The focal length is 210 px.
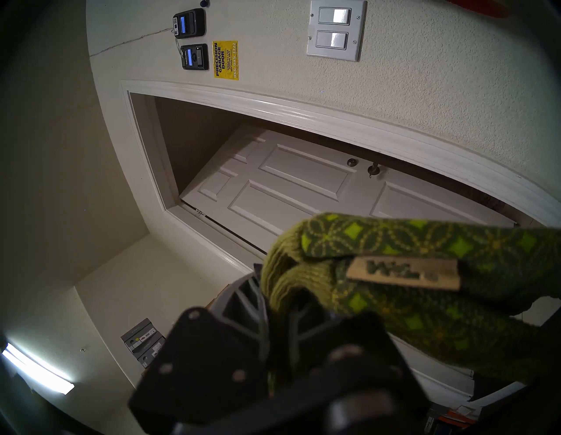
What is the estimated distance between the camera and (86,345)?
182.7 centimetres

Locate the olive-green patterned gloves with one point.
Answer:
[424, 273]

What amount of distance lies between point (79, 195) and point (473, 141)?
2.174 meters

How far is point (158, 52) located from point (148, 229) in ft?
5.814

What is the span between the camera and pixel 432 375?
0.726 meters

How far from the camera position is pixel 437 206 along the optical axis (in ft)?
3.529

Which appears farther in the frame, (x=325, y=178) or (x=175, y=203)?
(x=175, y=203)

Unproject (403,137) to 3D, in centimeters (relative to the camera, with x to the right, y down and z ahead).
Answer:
(24.1, -15.3, 38.6)

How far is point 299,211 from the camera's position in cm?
123.8

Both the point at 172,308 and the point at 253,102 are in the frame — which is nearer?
the point at 253,102

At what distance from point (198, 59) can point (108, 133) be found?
4.374 feet

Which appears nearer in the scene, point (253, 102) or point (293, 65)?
point (293, 65)

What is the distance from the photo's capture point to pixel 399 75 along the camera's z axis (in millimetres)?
343

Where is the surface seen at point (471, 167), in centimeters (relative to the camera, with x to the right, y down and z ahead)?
(35.1, -9.0, 33.4)

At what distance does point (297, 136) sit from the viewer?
152.9 cm

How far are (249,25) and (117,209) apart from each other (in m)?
1.888

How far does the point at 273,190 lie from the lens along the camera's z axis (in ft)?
4.391

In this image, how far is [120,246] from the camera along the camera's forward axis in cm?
188.0
